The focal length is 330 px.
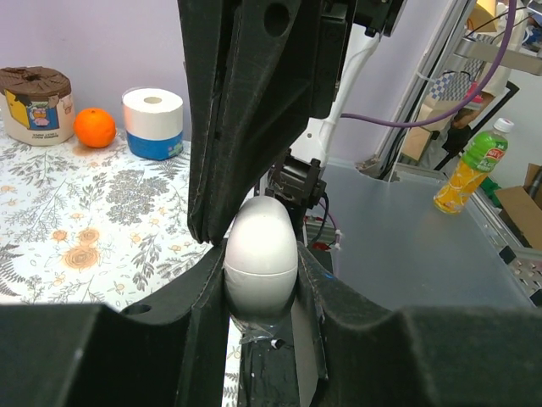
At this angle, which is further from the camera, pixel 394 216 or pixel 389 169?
pixel 389 169

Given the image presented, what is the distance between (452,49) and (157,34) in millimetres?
585

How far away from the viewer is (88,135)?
631mm

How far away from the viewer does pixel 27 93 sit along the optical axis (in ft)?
1.85

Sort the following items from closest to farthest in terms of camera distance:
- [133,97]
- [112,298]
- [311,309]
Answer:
[311,309] → [112,298] → [133,97]

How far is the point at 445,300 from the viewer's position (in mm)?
547

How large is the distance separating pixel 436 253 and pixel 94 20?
809mm

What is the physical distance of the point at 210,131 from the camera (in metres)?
0.12

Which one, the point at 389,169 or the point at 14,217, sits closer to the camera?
the point at 14,217

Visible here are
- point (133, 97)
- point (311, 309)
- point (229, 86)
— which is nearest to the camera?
point (311, 309)

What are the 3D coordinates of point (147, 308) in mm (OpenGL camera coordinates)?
(-26, -23, -75)

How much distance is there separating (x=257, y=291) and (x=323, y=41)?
0.10 m

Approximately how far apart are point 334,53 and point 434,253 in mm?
599

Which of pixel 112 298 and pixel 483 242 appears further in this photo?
pixel 483 242

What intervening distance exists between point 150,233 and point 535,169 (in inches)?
92.78

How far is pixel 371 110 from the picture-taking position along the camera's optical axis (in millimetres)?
755

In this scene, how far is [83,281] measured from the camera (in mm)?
432

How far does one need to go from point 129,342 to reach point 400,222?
2.348 feet

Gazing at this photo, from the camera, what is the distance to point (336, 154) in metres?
0.83

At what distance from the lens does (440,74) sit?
670 millimetres

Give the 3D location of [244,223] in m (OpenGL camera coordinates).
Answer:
(-0.007, -0.006, -0.119)

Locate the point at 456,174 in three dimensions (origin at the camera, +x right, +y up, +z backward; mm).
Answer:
(415, 70, -709)

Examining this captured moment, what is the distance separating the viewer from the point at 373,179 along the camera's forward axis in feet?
2.65
